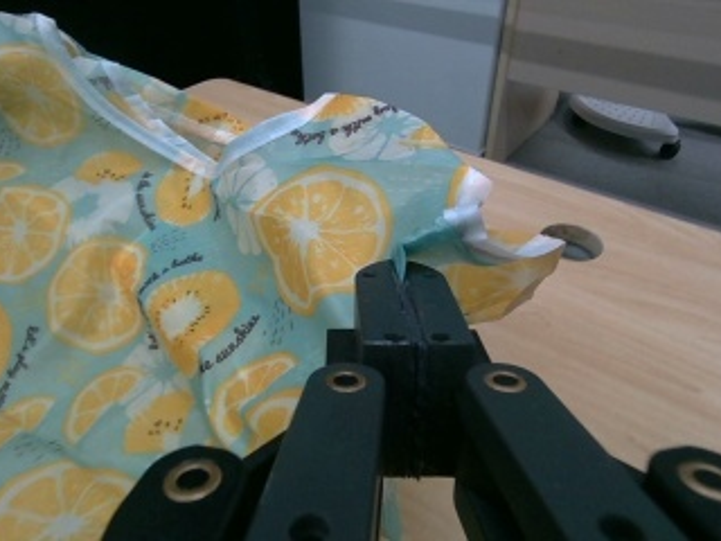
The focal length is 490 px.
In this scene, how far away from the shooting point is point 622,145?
1721mm

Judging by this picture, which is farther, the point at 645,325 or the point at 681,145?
the point at 681,145

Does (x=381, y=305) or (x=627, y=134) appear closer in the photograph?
(x=381, y=305)

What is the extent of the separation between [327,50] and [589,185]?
937mm

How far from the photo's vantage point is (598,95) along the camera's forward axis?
4.265 feet

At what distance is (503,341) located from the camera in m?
0.325

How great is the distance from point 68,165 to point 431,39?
1360mm

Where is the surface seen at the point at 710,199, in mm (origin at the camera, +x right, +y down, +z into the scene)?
(1035, -210, 1453)

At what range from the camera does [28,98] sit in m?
0.226

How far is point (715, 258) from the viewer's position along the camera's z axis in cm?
38.3

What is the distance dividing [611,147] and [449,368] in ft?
6.200

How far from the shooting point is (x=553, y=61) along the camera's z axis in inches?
51.43

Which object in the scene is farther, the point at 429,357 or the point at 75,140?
the point at 75,140

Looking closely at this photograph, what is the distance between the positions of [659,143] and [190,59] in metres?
1.576

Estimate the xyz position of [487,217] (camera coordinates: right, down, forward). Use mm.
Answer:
(112, -47, 433)

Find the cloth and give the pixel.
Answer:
(327,226)

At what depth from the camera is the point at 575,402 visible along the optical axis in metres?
0.289

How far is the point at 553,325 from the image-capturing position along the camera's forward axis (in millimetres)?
334
